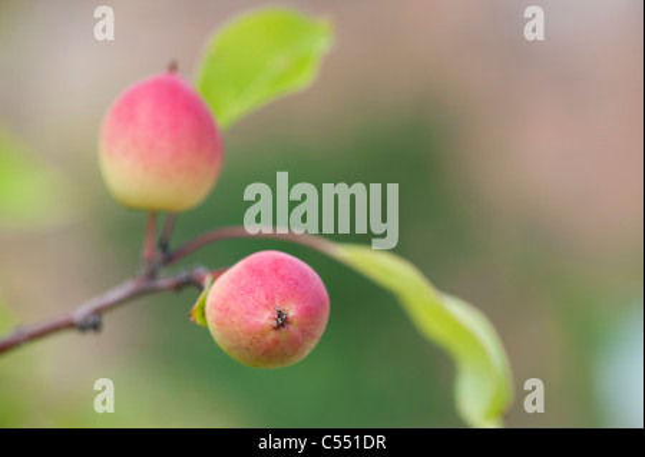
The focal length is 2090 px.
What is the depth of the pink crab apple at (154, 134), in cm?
47.1
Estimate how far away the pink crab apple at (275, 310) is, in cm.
43.6
